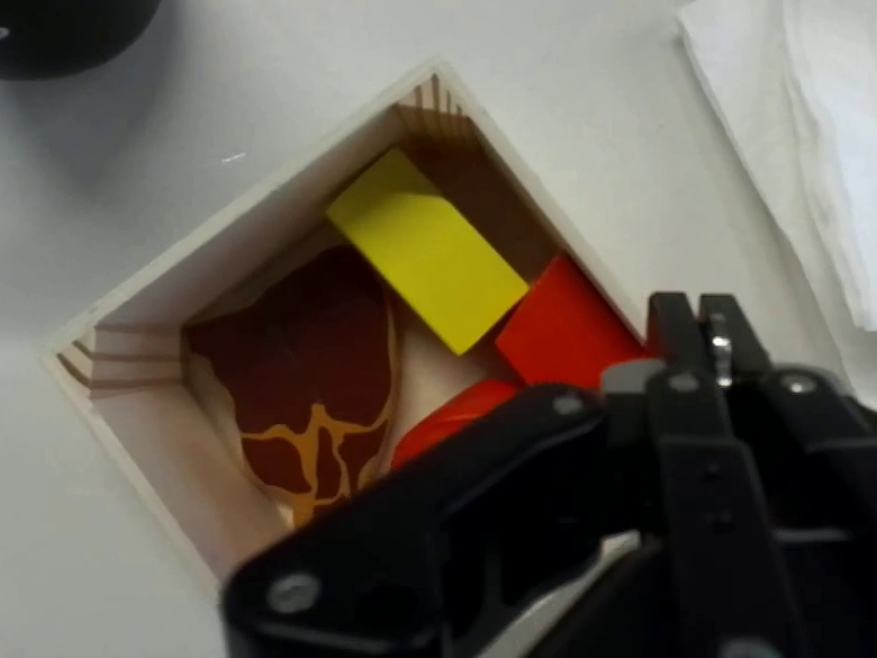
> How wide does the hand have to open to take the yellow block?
About 29 millimeters across.
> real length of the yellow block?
Roughly 59 millimeters at its longest.
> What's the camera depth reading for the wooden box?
Looks like 226 millimeters.
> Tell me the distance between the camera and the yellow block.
245 millimeters.
